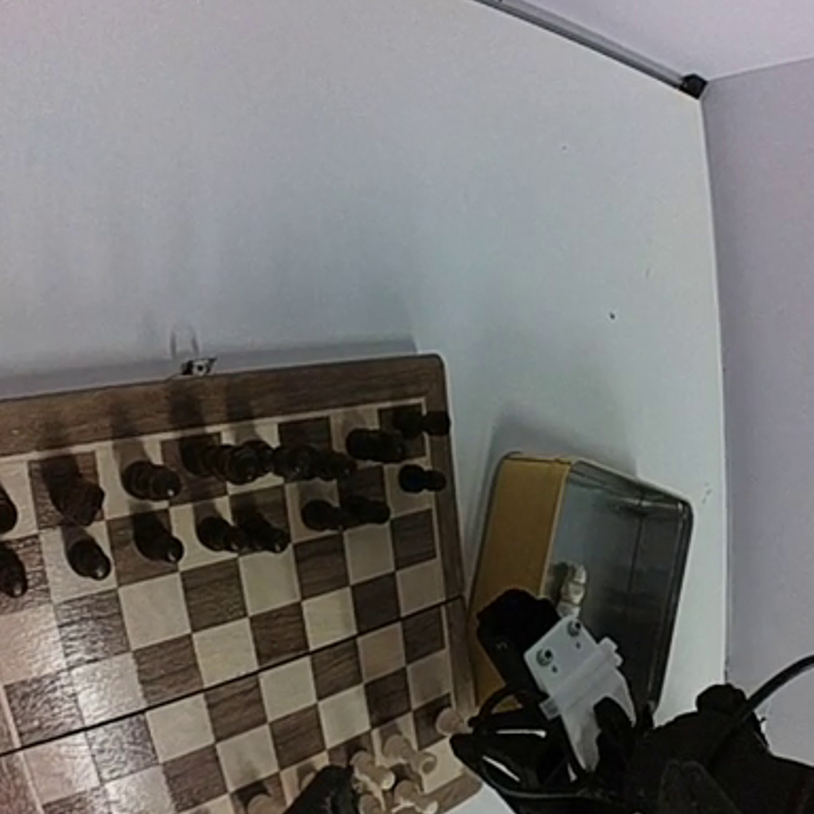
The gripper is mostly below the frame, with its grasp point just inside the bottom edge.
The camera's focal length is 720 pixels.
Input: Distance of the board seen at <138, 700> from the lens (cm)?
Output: 27.9
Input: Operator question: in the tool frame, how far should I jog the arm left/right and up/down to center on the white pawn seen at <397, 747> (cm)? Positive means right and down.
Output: (-6.8, 24.0)
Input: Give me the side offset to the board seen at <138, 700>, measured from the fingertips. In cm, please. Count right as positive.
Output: -16.9
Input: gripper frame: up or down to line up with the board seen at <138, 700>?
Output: down
